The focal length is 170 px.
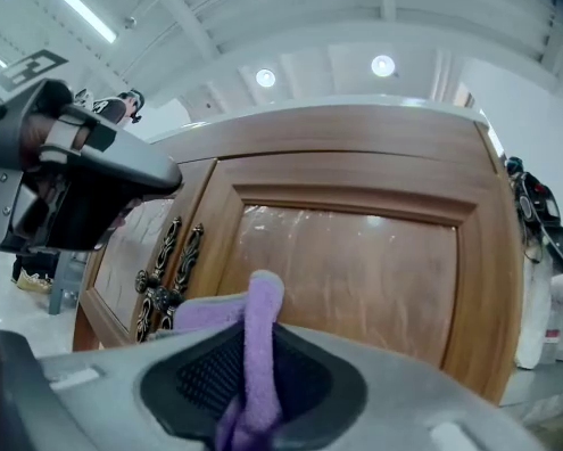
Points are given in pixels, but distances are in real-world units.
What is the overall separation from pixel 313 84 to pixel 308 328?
19.263 feet

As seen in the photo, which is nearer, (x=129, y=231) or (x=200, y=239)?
(x=200, y=239)

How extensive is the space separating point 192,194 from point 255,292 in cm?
13.7

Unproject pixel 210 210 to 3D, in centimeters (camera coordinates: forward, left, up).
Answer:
(15.7, 6.8, 1.5)

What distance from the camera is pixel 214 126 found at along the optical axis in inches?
8.54

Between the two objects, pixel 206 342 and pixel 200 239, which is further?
pixel 200 239

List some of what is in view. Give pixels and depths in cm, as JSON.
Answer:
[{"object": "brown wooden sink cabinet", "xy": [372, 276], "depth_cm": 10.3}, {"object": "purple terry cloth", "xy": [261, 337], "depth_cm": 8.3}]

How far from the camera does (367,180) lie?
0.399ft

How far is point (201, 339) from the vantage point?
0.226 feet

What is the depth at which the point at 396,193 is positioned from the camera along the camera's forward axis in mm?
112

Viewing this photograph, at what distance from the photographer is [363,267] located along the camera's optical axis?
10.7 centimetres

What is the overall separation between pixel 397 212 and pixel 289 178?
0.086 meters

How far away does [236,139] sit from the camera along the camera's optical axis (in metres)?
0.188

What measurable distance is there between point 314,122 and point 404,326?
187mm

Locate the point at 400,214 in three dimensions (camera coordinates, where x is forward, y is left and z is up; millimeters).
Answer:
(110, -83, 8)

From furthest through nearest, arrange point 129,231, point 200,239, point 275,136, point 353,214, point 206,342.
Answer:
point 129,231
point 275,136
point 200,239
point 353,214
point 206,342

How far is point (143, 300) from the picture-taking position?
137 mm

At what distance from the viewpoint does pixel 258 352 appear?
0.260 feet
